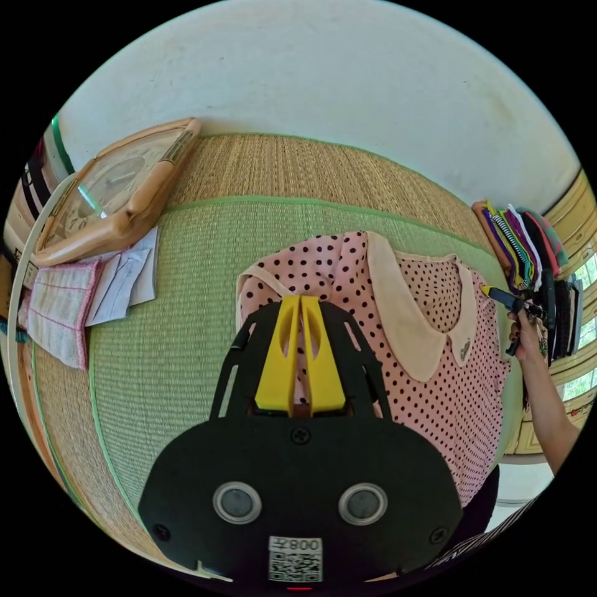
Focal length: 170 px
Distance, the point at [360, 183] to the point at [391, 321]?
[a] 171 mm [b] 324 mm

[b] 324 mm

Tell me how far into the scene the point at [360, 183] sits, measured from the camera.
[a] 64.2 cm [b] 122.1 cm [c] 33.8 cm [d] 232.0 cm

[c] 33.8 cm

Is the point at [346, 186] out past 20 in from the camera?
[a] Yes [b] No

[b] No

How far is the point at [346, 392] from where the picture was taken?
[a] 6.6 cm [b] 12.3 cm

[a] 6.6 cm

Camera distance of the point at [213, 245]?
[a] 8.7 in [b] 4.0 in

[a] 8.7 in

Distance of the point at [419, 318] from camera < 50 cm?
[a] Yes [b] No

[a] Yes

